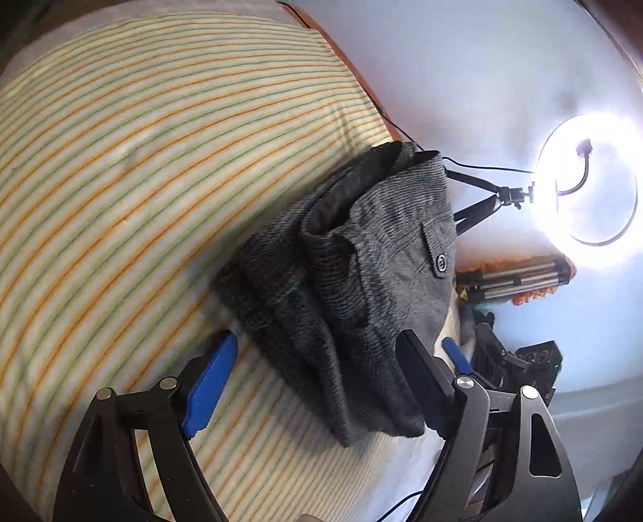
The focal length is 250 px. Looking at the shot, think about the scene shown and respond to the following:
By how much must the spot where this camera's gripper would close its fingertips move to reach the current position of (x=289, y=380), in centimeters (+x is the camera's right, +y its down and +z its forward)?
(-1.7, 3.3, 0.7)

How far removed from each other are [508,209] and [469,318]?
0.29 m

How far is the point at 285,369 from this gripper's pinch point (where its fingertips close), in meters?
0.03

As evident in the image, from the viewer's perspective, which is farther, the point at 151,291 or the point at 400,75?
the point at 400,75

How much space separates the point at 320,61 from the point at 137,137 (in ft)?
0.78

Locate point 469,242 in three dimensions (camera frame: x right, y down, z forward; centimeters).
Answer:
(33.5, -5.5, 46.9)

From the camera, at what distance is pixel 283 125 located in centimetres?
16.2

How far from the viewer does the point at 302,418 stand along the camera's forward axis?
0.14m

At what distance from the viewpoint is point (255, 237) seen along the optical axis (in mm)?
107

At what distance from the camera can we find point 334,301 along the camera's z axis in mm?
116

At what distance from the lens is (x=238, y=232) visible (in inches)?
5.03

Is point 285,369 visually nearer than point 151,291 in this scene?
No

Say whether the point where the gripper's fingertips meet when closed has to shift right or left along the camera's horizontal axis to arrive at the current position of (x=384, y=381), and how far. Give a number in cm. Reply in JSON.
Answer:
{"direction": "right", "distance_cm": 4.3}

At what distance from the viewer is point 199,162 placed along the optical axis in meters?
0.11

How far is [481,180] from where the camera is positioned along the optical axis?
324 mm

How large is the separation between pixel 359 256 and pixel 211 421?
0.11 meters

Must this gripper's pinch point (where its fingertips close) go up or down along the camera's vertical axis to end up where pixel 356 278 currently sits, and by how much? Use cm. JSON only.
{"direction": "up", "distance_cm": 3.0}

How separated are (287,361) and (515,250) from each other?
542mm

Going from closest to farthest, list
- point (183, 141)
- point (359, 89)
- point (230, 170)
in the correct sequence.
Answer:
point (183, 141) → point (230, 170) → point (359, 89)

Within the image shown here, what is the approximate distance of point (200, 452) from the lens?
0.09 m

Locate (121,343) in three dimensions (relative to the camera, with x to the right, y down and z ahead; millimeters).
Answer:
(-82, 32, 76)

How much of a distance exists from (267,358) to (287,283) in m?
0.05

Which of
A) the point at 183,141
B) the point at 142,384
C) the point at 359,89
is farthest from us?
the point at 359,89

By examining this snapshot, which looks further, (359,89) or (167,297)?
(359,89)

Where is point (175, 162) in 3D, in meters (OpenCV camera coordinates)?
(-0.072, -0.054, 0.103)

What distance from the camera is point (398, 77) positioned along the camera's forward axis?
300mm

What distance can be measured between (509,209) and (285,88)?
0.45m
